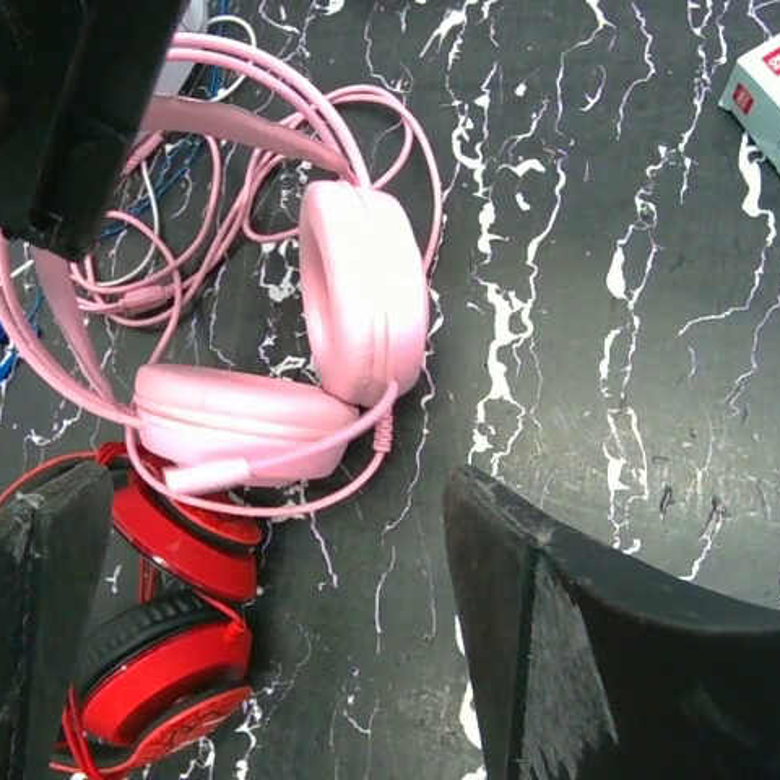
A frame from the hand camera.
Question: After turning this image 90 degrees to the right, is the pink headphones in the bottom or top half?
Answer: top

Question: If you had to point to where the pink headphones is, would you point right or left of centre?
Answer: left

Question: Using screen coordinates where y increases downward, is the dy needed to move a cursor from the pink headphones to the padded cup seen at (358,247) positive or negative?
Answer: negative

